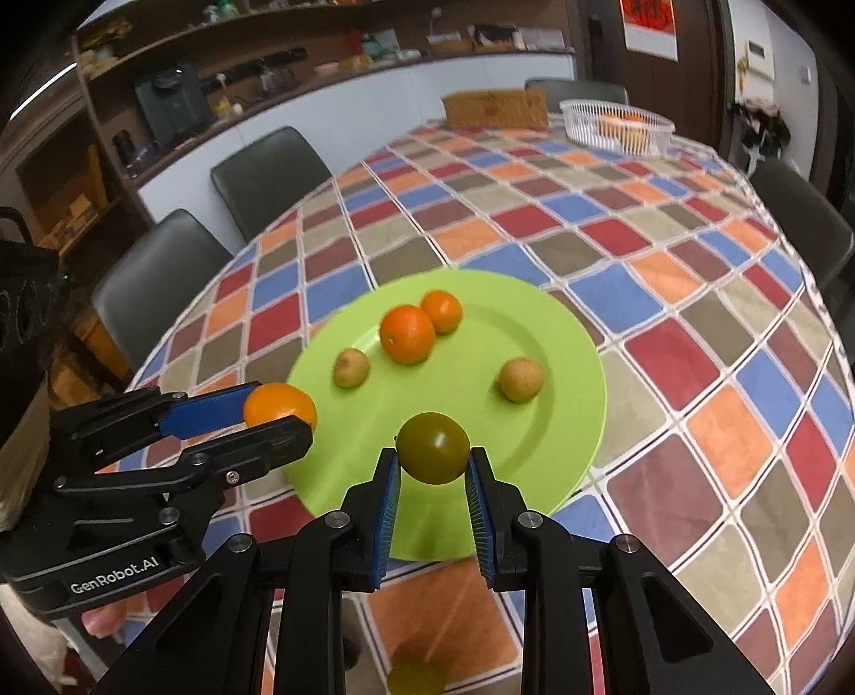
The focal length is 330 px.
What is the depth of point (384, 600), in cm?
15.1
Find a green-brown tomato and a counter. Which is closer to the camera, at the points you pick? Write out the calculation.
Green-brown tomato: at (433, 448), depth ≈ 11.1 cm
Counter: at (321, 107), depth ≈ 95.3 cm
Compare the depths: 11.1 < 95.3
Closer: green-brown tomato
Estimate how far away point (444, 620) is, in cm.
13.9
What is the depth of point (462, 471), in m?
0.12
